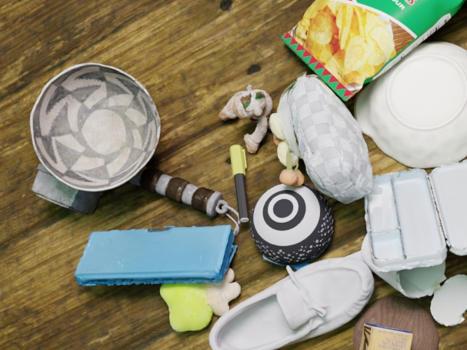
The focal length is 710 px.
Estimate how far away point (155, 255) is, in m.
1.010
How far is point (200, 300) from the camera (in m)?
1.002
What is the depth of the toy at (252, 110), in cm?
103.0
